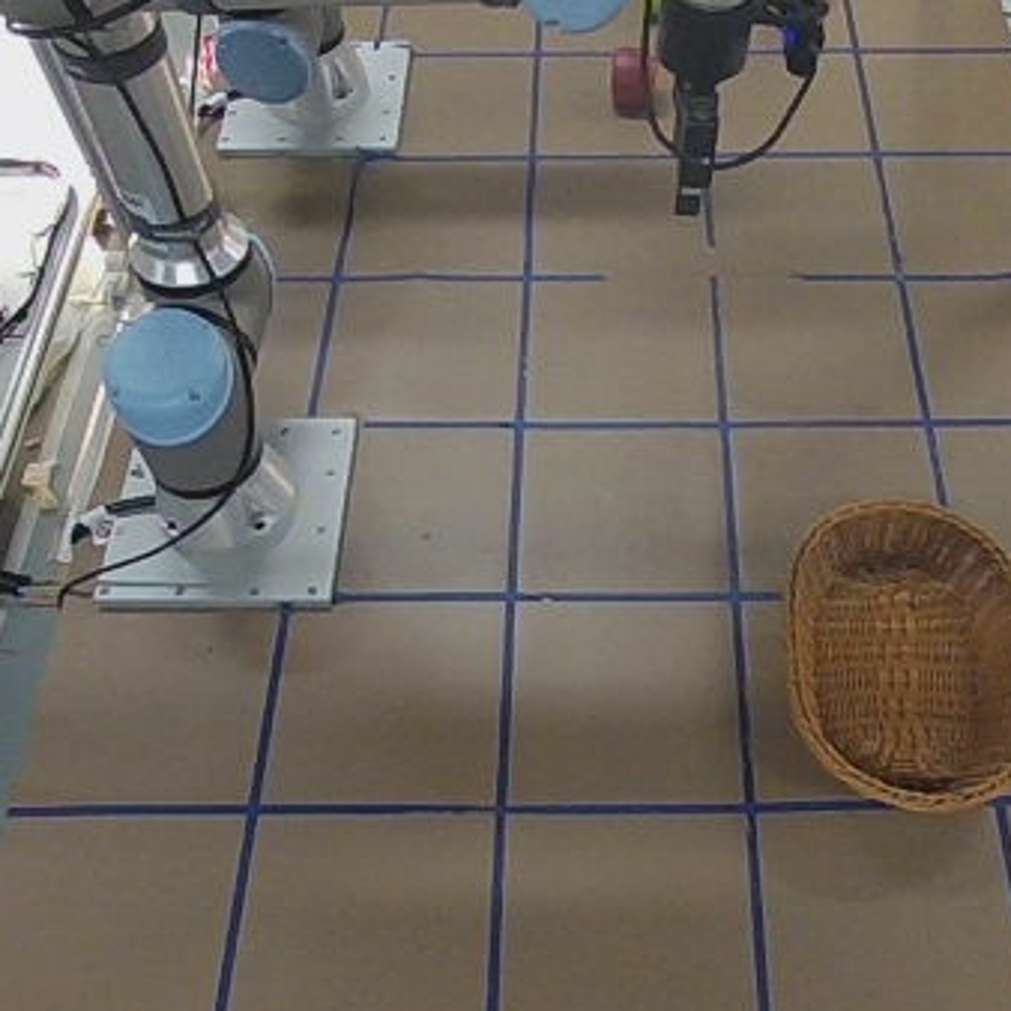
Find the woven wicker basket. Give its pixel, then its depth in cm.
(913, 626), 114.1 cm
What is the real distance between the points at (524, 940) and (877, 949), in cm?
32.1
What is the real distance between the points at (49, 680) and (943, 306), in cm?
113.7
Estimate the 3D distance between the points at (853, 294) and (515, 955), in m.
0.925
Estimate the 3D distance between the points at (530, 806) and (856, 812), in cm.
31.5
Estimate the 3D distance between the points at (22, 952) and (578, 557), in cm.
66.0
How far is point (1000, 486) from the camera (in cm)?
125.6
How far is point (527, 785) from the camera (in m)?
1.079
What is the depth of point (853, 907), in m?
1.013
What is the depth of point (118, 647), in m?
1.155
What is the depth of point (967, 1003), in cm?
97.3
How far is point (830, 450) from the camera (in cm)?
127.9
